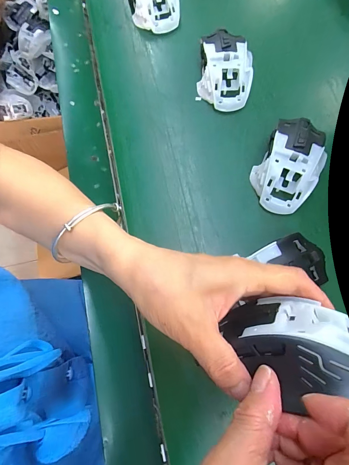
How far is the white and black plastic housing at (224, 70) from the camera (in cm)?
35.0
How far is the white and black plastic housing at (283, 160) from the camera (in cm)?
30.4
